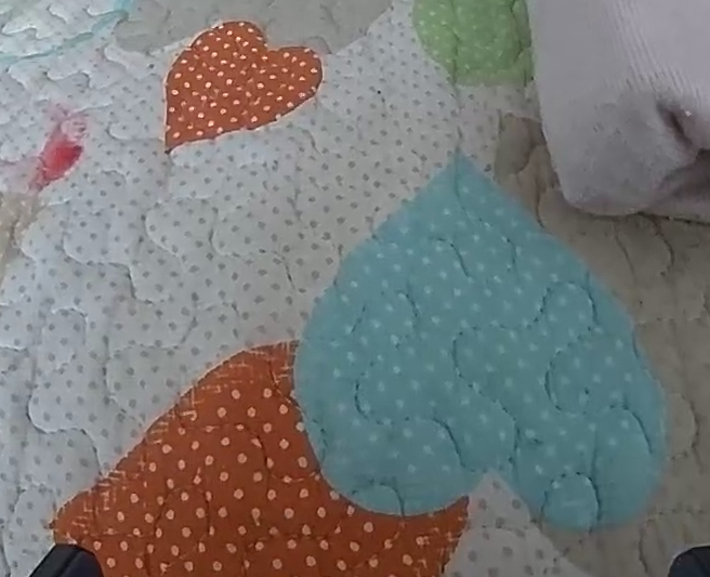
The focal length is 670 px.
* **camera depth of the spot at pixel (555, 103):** 15.4 centimeters
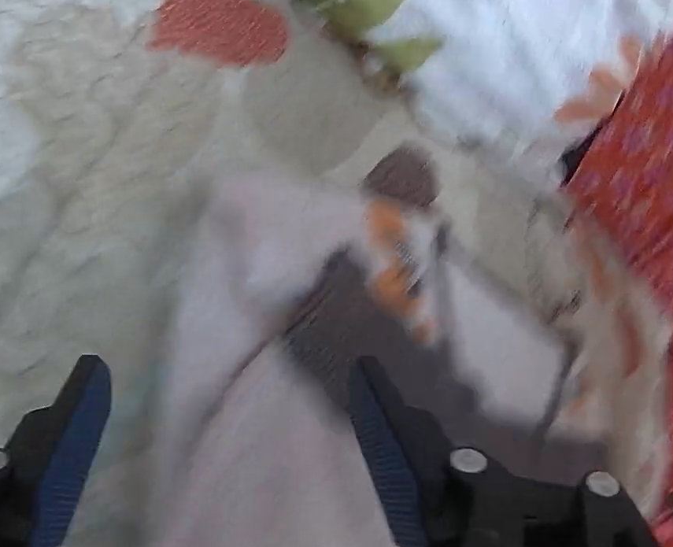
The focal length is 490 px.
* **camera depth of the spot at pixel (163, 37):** 21.7 centimeters
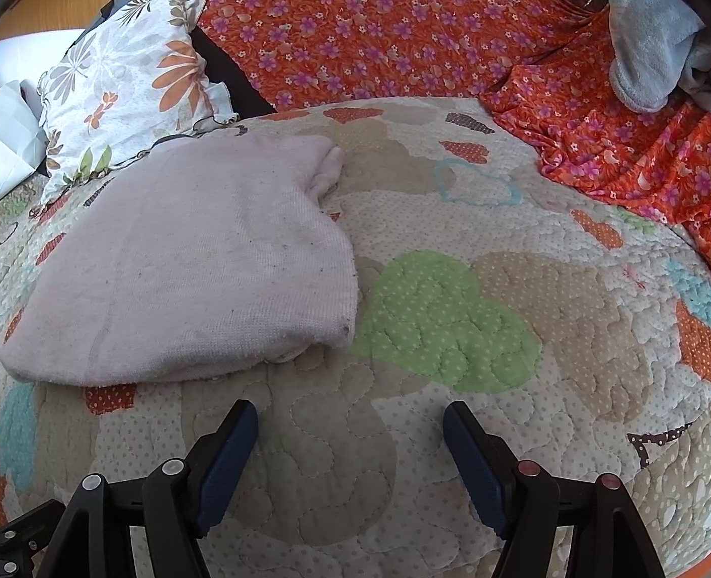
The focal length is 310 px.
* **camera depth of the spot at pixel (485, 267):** 17.8 centimeters
